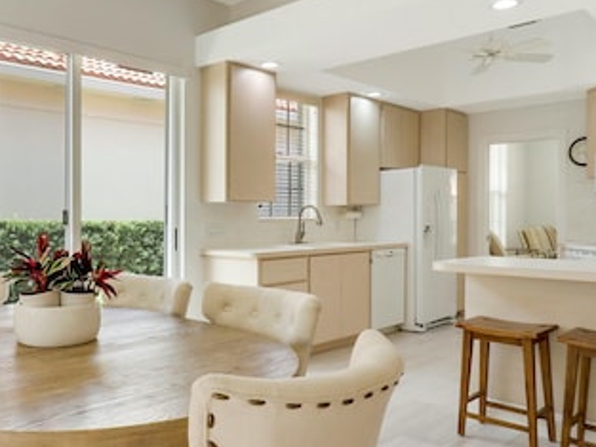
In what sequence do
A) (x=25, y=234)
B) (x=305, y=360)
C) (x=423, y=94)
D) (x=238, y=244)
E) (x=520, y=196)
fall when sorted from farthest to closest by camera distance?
(x=520, y=196) > (x=423, y=94) > (x=238, y=244) > (x=25, y=234) > (x=305, y=360)

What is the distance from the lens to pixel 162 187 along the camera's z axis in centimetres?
425

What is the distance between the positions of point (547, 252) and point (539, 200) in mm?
1969

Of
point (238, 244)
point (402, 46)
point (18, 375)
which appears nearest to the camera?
point (18, 375)

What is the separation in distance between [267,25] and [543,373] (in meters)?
2.76

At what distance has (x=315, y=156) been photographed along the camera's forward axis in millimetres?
5822

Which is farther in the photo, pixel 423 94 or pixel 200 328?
pixel 423 94

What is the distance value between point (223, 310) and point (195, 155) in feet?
7.99

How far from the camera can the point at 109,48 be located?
12.2 feet

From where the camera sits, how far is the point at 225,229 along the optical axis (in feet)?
15.3

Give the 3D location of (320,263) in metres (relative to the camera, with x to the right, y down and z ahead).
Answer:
(0.16, 0.34, 4.75)

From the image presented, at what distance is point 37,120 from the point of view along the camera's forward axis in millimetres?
3378

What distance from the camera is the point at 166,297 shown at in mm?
2404

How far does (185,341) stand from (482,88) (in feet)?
17.4

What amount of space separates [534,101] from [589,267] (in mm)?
4040

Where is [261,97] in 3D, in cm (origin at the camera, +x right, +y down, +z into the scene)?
(-32, -103, 459)

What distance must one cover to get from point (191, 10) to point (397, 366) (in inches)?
155

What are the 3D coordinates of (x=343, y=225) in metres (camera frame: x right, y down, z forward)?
(0.45, 0.02, 6.13)

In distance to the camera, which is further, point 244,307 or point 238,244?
point 238,244

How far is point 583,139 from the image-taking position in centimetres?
622

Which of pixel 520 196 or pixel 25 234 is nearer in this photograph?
pixel 25 234

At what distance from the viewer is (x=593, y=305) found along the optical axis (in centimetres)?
306

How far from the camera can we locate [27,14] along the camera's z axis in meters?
3.26
